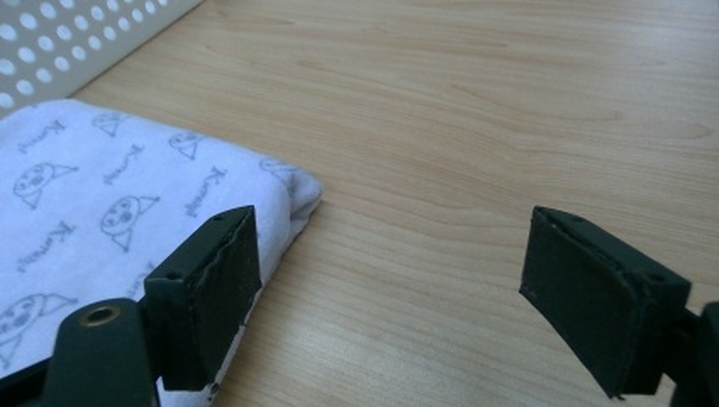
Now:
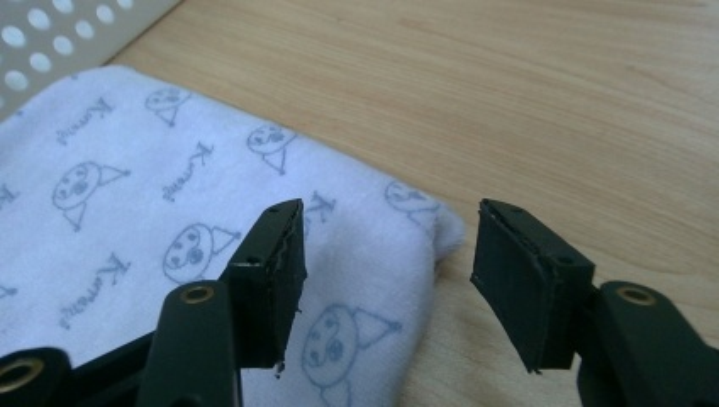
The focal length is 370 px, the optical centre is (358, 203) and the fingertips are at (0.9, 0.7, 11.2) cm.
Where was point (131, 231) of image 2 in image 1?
[77, 206]
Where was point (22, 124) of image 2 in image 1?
out of view
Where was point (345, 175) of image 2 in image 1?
[235, 155]
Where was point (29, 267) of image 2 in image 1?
out of view
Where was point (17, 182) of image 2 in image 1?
out of view
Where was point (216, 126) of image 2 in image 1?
[146, 133]
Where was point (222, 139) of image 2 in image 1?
[151, 142]
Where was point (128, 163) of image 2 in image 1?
[76, 162]
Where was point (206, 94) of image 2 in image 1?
[142, 116]
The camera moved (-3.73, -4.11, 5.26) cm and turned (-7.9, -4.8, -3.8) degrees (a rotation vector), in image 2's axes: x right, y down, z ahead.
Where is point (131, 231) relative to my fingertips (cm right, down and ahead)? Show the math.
In image 1: (77, 206)
Lens distortion: small
With the camera's turn undone = (77, 206) rotated by (7.9, 4.8, 3.8) degrees = (122, 139)
Parallax in y = 139 - 231 = -92 px
Pixels from centre = 139 - 203 = -64 px
Depth = (focal length * move down - pixels from centre * move ahead) / parallax = (370 * (-4.11) - (-64) * 5.26) / (-92) = (-1520.7 - (-336.64)) / (-92) = -1184.06 / (-92) = 12.9 cm
Right of the camera = (x - centre x) * depth / focal length = (131 - 358) * 12.9 / 370 = -7.9 cm
Down from the camera = (y - centre y) * depth / focal length = (231 - 203) * 12.9 / 370 = 1.0 cm
From the fingertips = (right, down, depth) - fingertips = (-7.9, 1.0, 12.9) - (0.9, 0.7, 11.2) = (-8.8, 0.3, 1.7) cm
Between the fingers? no
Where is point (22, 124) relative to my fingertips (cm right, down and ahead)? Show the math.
In image 1: out of view, so can't triangulate
Depth: about 15.2 cm
Right of the camera = (x - centre x) * depth / focal length = (22 - 358) * 15.2 / 370 = -13.8 cm
Down from the camera = (y - centre y) * depth / focal length = (124 - 203) * 15.2 / 370 = -3.2 cm
From the fingertips = (right, down, depth) - fingertips = (-13.8, -3.2, 15.2) - (0.9, 0.7, 11.2) = (-14.7, -3.9, 4.0) cm
Between the fingers? no
